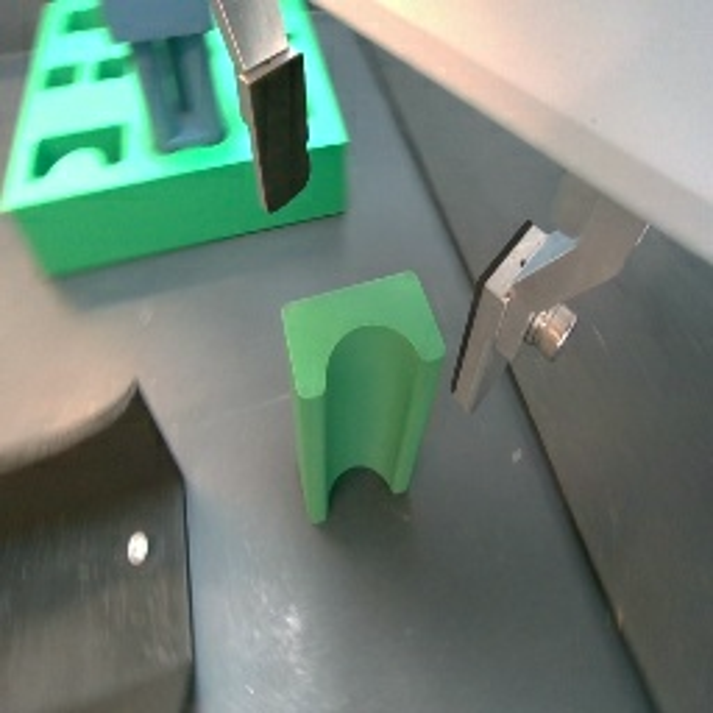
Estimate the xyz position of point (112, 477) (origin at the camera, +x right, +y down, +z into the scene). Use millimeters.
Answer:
(-120, 46, 219)

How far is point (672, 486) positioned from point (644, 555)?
29 millimetres

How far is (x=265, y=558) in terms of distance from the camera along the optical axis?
231 mm

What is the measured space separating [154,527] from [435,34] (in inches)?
8.80

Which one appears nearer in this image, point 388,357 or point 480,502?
point 388,357

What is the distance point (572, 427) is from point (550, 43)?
21.2cm

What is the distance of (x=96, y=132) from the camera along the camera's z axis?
319mm

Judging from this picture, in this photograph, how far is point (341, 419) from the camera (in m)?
0.210

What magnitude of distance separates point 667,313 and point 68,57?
45.5cm

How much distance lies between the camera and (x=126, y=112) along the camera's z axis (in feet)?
1.069

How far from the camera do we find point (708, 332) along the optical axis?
0.207m

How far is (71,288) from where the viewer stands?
313mm

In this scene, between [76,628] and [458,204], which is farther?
[458,204]

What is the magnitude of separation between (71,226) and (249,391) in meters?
0.154

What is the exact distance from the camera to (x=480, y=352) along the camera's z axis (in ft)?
0.386

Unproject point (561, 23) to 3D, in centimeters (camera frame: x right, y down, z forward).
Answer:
(3.3, -3.8, 6.6)

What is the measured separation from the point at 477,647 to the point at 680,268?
17.8 cm

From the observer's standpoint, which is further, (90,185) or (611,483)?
(90,185)

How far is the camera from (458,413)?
0.273m

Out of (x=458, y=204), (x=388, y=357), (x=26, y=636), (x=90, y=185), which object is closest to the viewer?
(x=388, y=357)

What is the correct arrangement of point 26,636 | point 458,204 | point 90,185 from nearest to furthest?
point 26,636
point 90,185
point 458,204

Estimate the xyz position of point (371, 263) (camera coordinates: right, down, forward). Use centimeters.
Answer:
(1.8, -5.3, 33.0)

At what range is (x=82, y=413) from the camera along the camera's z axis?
268 millimetres
